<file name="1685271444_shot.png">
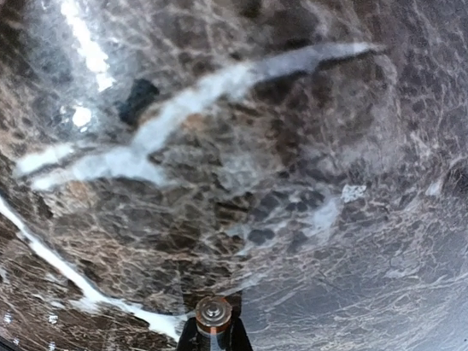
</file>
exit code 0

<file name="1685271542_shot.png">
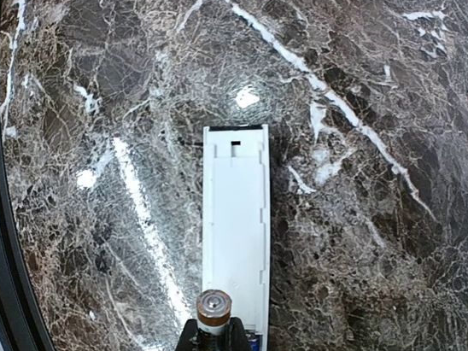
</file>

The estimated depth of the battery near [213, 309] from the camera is 0.075 m.
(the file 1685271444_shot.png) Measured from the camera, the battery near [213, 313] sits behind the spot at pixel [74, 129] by 0.036 m.
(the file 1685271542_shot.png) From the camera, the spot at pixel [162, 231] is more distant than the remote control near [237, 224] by 0.025 m.
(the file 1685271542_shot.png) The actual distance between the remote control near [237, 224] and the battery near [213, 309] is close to 0.051 m.
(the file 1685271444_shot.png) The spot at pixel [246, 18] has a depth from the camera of 0.038 m.
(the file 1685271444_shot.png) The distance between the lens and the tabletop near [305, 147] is 0.052 m.
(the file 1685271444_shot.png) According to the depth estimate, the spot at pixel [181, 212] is 0.059 m from the camera.
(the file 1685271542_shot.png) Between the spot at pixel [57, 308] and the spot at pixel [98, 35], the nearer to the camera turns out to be the spot at pixel [57, 308].
